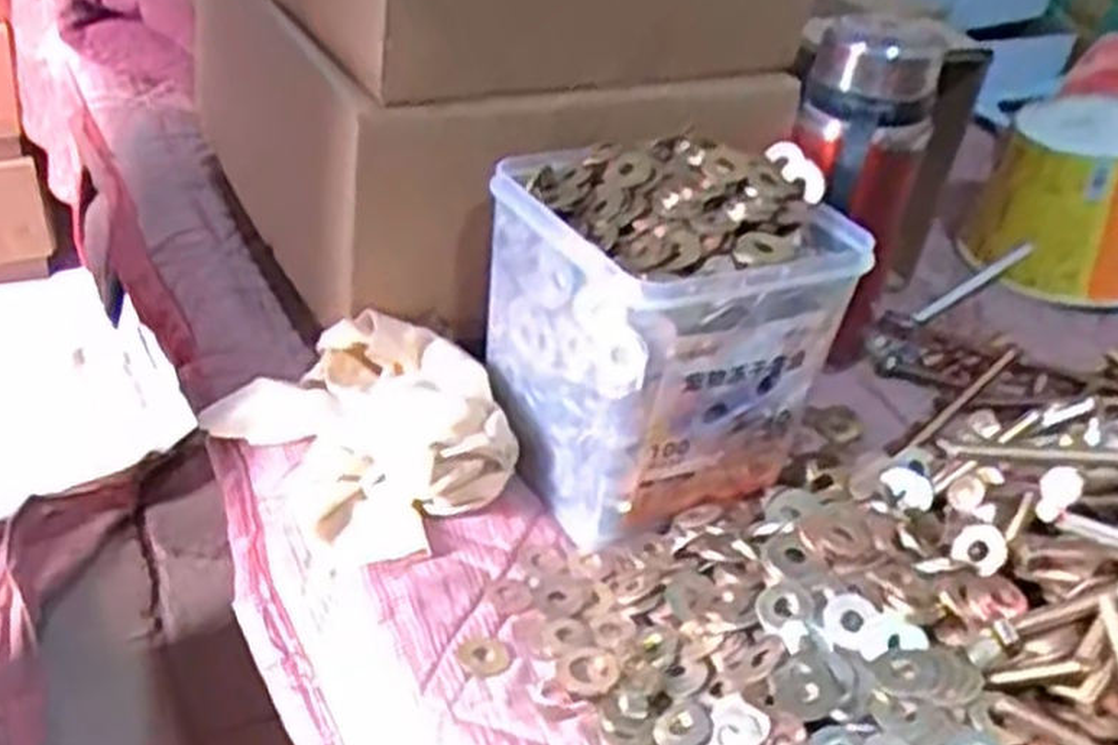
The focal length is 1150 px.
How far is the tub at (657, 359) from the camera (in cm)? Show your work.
Edges: (588, 147), (588, 550)
Actual span: about 22.0 cm
Span in the image = 550 - 147 = 403 px
Depth = focal length * actual span / span in the image = 1150 * 22.0 / 403 = 62.8 cm
